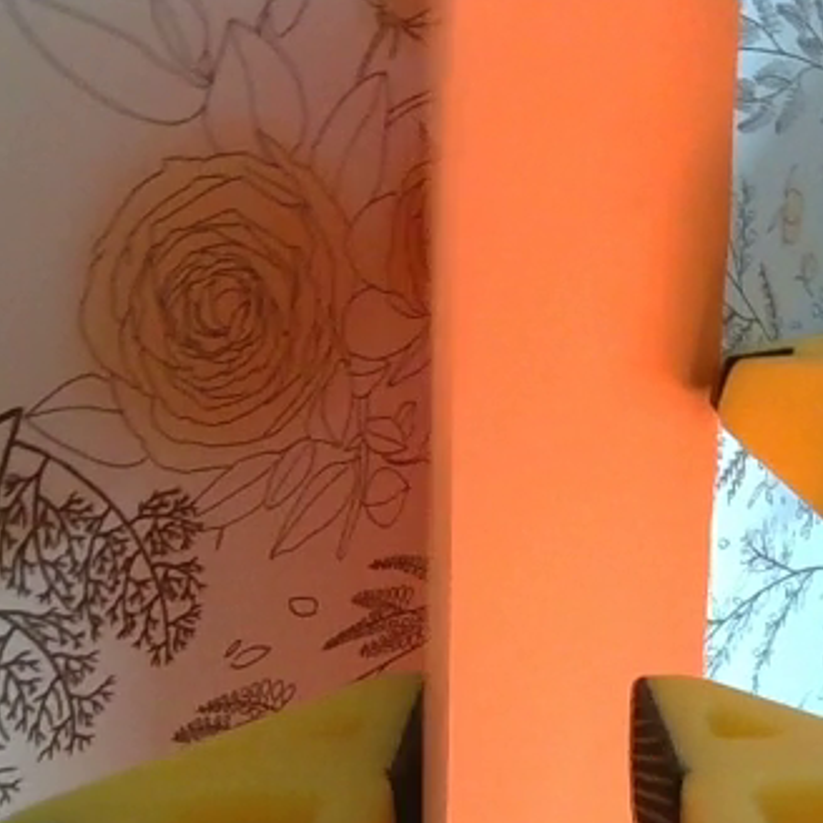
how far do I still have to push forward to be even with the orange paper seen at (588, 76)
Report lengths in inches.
It's 4.1 inches.
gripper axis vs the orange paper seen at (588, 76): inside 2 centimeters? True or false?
false
